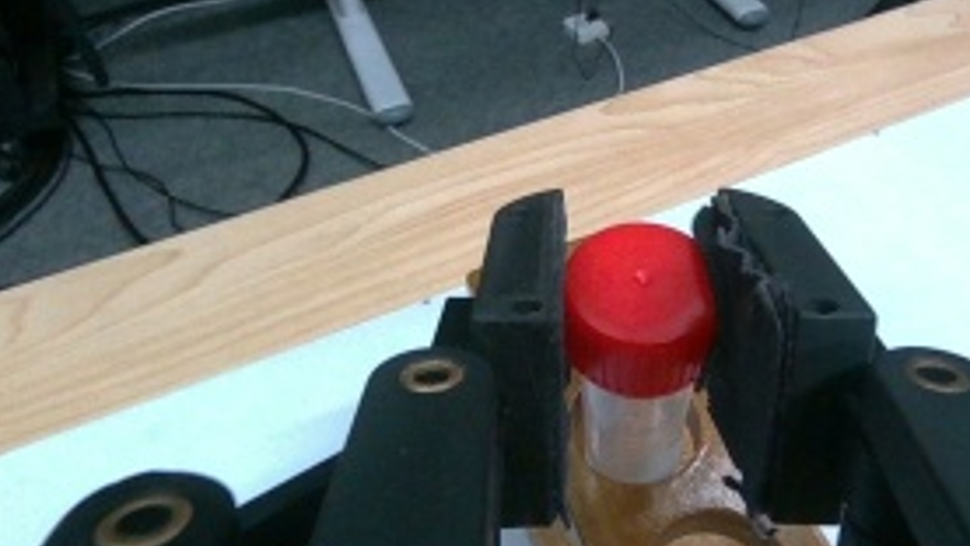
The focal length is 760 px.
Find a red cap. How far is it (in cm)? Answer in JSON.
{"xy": [642, 309], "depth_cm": 9.1}
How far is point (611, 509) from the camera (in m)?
0.104
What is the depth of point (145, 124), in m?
1.368
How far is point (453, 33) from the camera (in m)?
1.540
